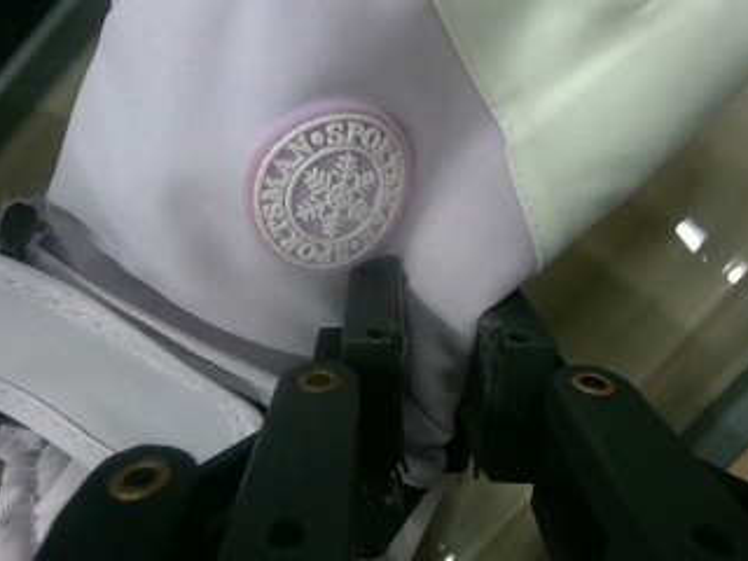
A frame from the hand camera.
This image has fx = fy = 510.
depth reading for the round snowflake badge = 0.08 m
